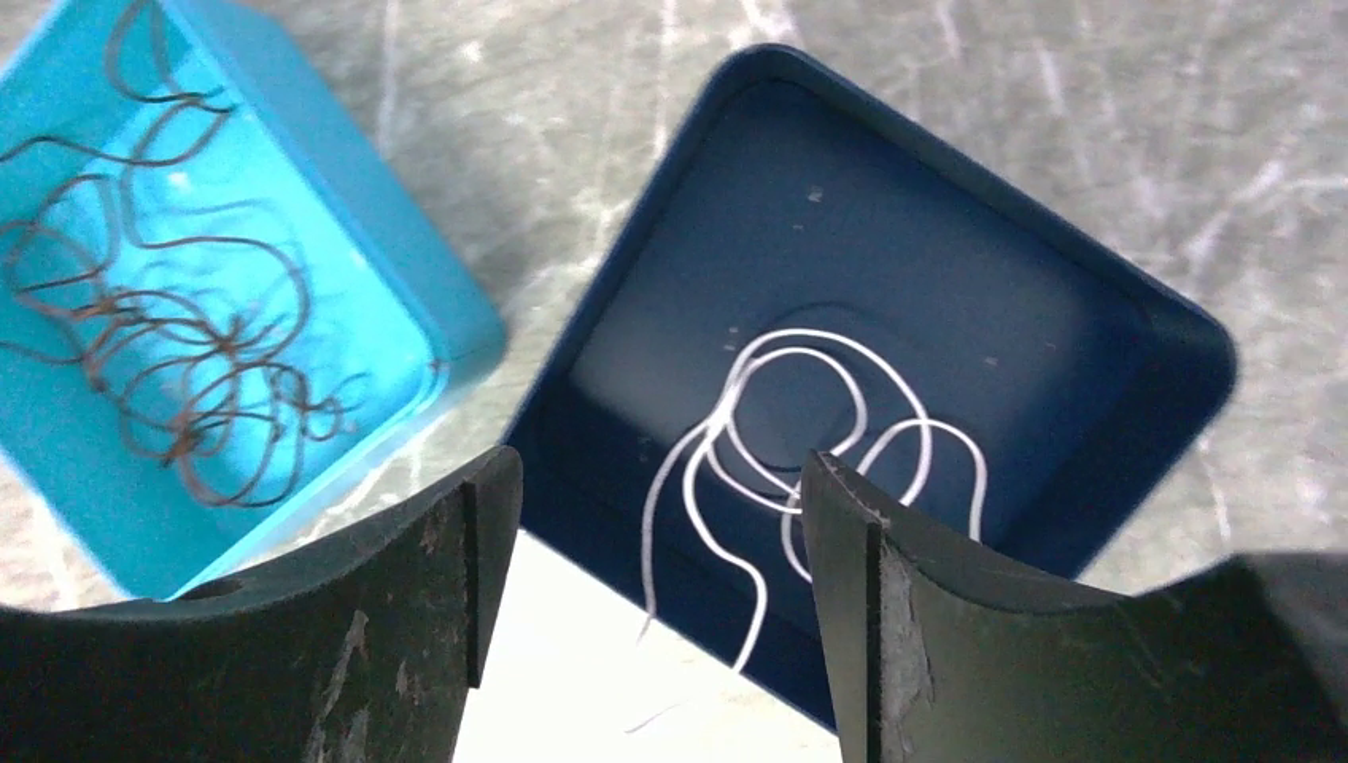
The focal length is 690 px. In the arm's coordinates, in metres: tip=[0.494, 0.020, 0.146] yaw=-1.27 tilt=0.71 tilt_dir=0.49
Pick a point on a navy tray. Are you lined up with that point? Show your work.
Navy tray: pixel (816, 221)
Where the gripper would land if it went straight down: (727, 366)
Error right in the image ≈ 0.034 m
Error up in the image ≈ 0.058 m
Image right, in the arm's axes = (cos(yaw), sin(yaw)) = (cos(-1.27), sin(-1.27)) = (0.296, -0.955)
Image up, in the arm's axes = (-sin(yaw), cos(yaw)) = (0.955, 0.296)
Move = error right * image right + error up * image up = 0.034 * (0.296, -0.955) + 0.058 * (0.955, 0.296) = (0.065, -0.015) m
Target = tip + move = (0.494, 0.020) + (0.065, -0.015) = (0.559, 0.005) m
Distance to move = sqrt(0.065^2 + (-0.015)^2) = 0.067 m
Lined up (within 0.02 m)? 0.067 >= 0.02, so no
